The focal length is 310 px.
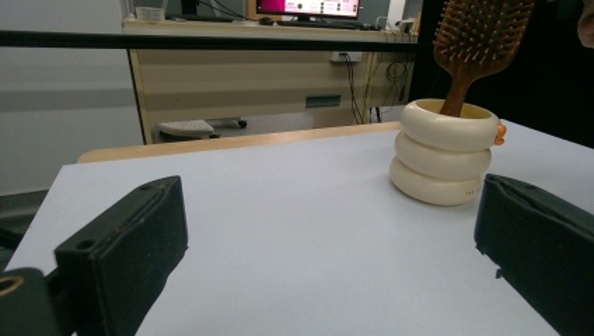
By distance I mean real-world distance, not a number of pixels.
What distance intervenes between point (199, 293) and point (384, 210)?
200mm

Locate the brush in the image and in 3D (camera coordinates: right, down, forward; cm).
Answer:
(481, 35), at (19.1, -13.8, 31.4)

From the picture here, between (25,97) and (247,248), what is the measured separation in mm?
1323

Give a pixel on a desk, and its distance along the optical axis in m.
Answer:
[280, 69], 1.505 m

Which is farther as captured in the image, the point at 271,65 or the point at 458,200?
the point at 271,65

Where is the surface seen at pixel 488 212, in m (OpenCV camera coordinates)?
(0.053, 0.012, 0.084)

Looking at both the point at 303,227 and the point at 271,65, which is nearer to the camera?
the point at 303,227

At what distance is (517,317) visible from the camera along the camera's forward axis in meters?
0.212

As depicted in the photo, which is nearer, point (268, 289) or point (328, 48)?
point (268, 289)

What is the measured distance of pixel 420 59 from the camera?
1.450 meters

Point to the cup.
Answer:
(444, 157)

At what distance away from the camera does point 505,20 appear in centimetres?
30.2

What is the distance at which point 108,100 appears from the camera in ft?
4.029

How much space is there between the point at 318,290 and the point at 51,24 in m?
1.326

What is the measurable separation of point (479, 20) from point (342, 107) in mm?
1442

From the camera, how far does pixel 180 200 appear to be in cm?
8.7

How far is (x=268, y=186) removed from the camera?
35.4cm

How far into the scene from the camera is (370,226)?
29.8cm

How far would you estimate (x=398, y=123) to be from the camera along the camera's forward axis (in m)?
0.662

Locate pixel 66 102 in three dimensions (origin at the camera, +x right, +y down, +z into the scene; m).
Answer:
(-0.897, -0.254, 1.171)
